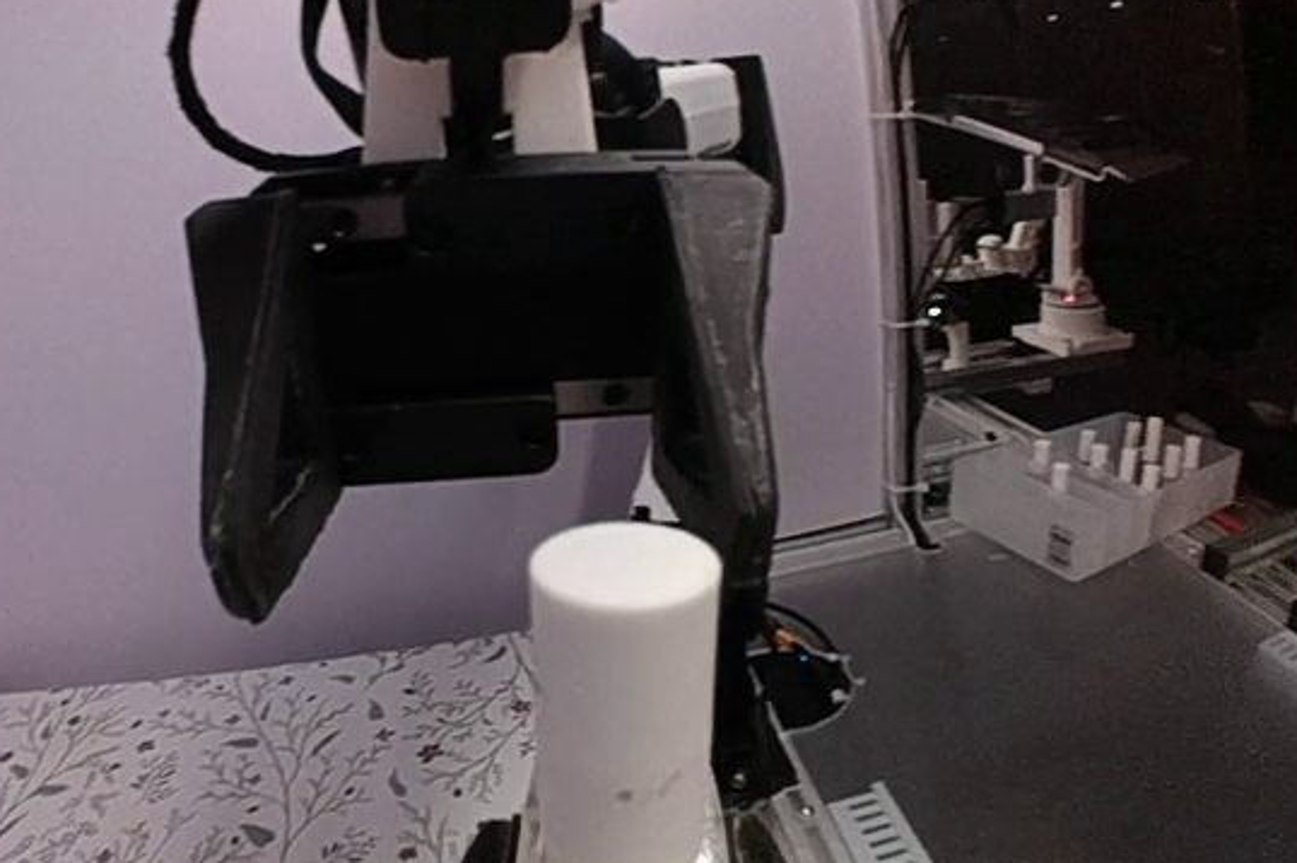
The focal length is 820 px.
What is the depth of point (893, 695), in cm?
53.1
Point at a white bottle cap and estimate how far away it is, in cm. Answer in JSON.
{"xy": [623, 594], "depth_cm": 6.0}
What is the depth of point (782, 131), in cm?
64.2
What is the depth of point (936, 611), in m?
0.617
